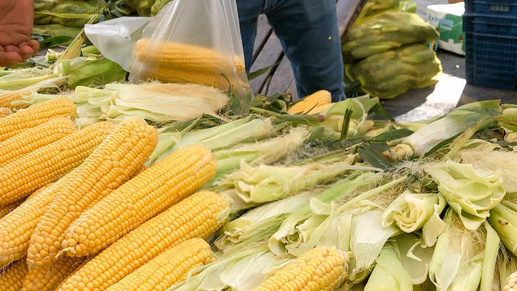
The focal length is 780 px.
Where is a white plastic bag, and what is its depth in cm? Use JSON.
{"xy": [196, 28], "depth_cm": 180.4}
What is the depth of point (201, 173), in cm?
152.9
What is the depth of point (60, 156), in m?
1.563
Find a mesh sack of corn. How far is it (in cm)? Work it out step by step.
Location: (396, 71)
Edge pixels: (348, 78), (440, 63)
Apparent span = √((440 − 348)² + (78 − 63)²) = 93 px
Real span ≈ 37.0 cm
Depth = focal length × real span / apparent span = 780 × 37.0 / 93 = 310.3 cm
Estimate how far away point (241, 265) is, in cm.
140.6
